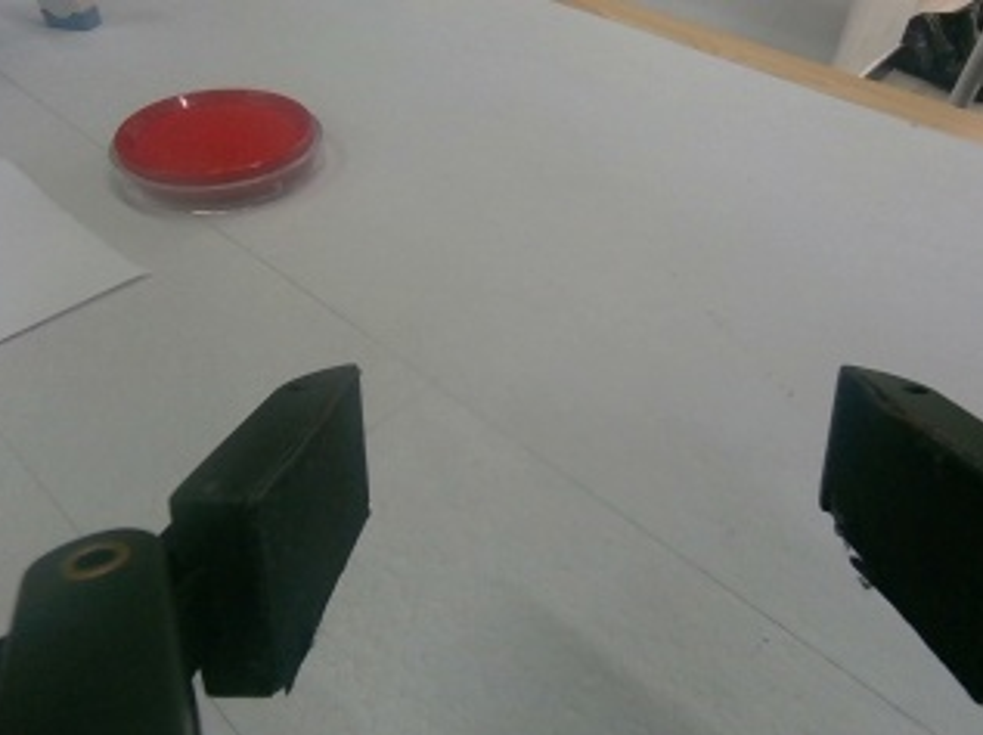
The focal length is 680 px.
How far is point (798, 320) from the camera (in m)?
0.23
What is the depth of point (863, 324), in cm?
22.9
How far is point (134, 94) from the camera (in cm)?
31.5
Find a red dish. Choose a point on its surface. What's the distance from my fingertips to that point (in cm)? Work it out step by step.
Where the fingertips would meet: at (588, 423), depth ≈ 11.2 cm
Red dish: at (209, 138), depth ≈ 26.6 cm
Ahead = object depth − fingertip depth = 26.6 − 11.2 = 15.4 cm
Right of the fingertips ≈ -13.8 cm
Down from the fingertips ≈ -10.2 cm
Total distance = √(ahead² + right² + down²) = √(15.4² + (-13.8)² + (-10.2)²) = 23.1 cm
